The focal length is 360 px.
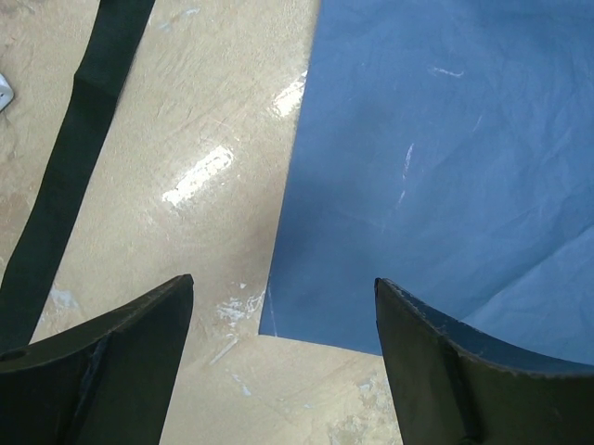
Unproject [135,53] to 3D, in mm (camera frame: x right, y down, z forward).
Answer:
(-93, -95, 198)

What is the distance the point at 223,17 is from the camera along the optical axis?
197mm

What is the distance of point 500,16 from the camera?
20.3 cm

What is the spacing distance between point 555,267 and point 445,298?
7.6cm

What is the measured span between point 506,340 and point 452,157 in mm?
130

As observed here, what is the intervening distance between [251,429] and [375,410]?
0.086 metres

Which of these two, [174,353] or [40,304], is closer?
[174,353]

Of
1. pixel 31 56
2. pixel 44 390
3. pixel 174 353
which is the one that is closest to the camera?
pixel 44 390

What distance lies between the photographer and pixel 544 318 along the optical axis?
0.789 ft

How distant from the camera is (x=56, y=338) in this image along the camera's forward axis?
0.274 ft

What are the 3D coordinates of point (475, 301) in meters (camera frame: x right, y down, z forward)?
(0.113, 0.050, 0.236)

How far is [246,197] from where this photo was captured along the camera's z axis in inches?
8.52

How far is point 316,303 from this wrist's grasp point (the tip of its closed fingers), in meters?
0.089

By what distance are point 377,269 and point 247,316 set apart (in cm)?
8.8

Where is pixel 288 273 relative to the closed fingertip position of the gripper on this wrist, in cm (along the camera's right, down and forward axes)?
(-0.1, 0.6, 7.9)

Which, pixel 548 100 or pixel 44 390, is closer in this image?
pixel 44 390

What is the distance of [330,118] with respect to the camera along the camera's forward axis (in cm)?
21.0

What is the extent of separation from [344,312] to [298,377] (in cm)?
5.5

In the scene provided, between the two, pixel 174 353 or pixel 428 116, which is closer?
pixel 174 353

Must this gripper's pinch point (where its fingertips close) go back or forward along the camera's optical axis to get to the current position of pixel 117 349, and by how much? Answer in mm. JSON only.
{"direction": "back", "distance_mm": 63}

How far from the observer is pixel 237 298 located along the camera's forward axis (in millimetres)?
228

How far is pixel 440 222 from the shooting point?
0.225 meters

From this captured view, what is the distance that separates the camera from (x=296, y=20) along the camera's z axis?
199 mm

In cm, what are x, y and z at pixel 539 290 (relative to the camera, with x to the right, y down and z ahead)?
(15.7, 4.3, 23.7)

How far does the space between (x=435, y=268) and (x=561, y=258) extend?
85 millimetres

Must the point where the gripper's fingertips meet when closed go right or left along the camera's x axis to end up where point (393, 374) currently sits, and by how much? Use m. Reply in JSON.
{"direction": "right", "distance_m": 0.038}

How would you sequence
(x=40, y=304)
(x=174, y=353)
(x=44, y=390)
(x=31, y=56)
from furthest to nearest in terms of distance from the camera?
1. (x=40, y=304)
2. (x=31, y=56)
3. (x=174, y=353)
4. (x=44, y=390)
